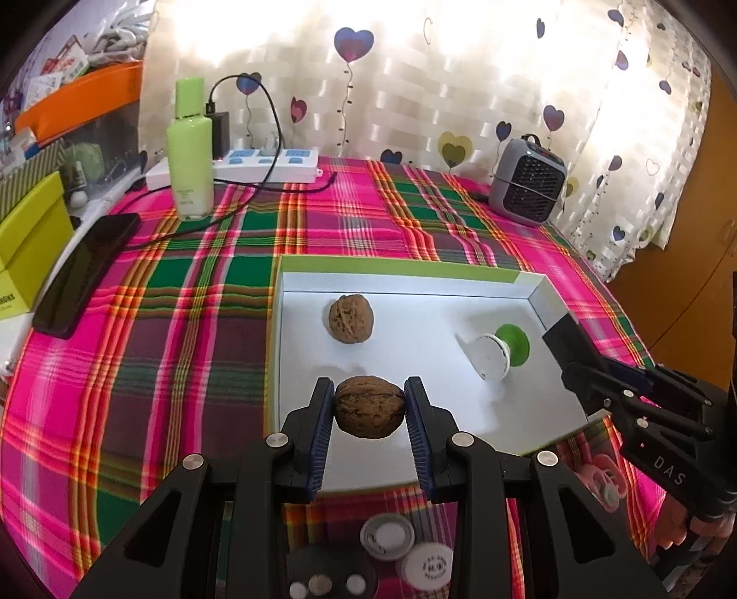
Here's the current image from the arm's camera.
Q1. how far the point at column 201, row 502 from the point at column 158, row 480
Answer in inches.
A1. 3.8

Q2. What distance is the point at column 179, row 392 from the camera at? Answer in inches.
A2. 5.4

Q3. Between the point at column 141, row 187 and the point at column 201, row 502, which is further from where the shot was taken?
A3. point at column 141, row 187

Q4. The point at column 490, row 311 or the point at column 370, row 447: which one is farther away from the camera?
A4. point at column 490, row 311

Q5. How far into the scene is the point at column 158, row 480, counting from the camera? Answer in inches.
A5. 4.0

